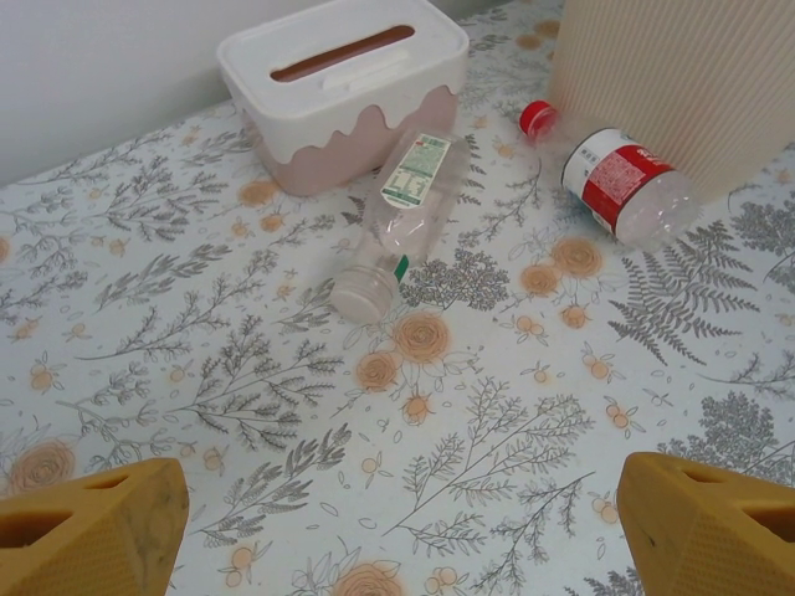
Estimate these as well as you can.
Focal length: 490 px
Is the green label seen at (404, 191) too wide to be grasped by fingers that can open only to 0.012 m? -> yep
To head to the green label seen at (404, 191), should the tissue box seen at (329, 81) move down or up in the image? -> down
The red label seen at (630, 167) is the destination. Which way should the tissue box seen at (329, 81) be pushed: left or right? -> right
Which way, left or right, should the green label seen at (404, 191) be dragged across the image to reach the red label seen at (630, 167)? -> right
